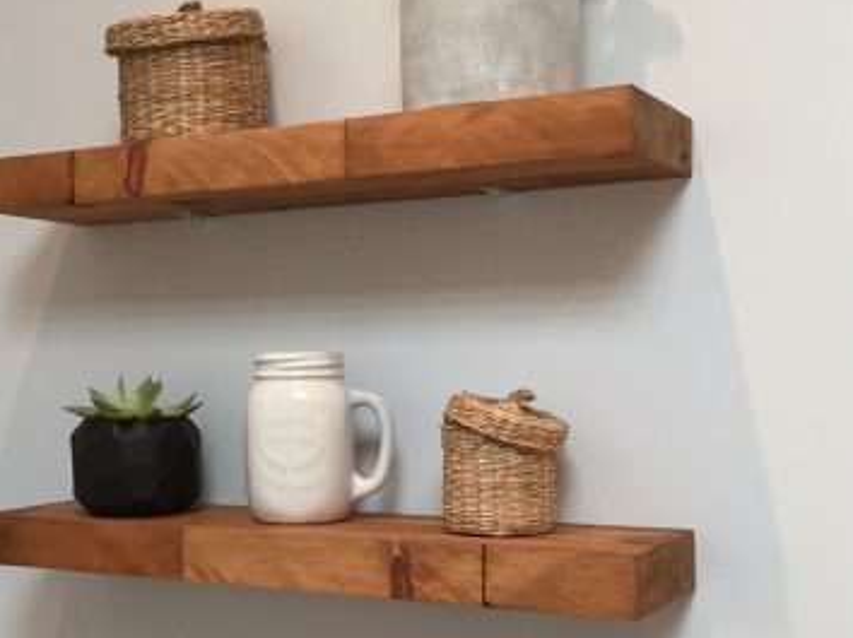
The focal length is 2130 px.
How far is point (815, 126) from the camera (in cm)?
157.7
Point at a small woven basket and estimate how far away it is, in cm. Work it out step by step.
Location: (191, 73)
Opposite edges: (121, 80), (263, 63)
Apparent size = √((263 − 121)² + (80 − 63)²) = 143 px
Actual size ≈ 11.6 cm
Depth = focal length × actual size / apparent size = 2130 × 11.6 / 143 = 172.8 cm
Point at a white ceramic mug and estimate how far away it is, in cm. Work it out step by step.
Location: (307, 439)
Opposite edges: (302, 352), (314, 521)
Apparent size = √((314 − 302)² + (521 − 352)²) = 169 px
Actual size ≈ 13.1 cm
Depth = focal length × actual size / apparent size = 2130 × 13.1 / 169 = 165.1 cm
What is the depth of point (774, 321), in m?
1.584
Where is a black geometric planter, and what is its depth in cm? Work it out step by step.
Location: (136, 465)
Opposite edges: (73, 468), (198, 463)
Apparent size = √((198 − 73)² + (468 − 463)²) = 125 px
Actual size ≈ 10.1 cm
Depth = focal length × actual size / apparent size = 2130 × 10.1 / 125 = 172.1 cm
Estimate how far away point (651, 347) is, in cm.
162.9
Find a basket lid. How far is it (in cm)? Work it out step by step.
Location: (184, 27)
Opposite edges: (107, 37), (263, 20)
Apparent size = √((263 − 107)² + (37 − 20)²) = 157 px
Actual size ≈ 12.7 cm
Depth = focal length × actual size / apparent size = 2130 × 12.7 / 157 = 172.3 cm
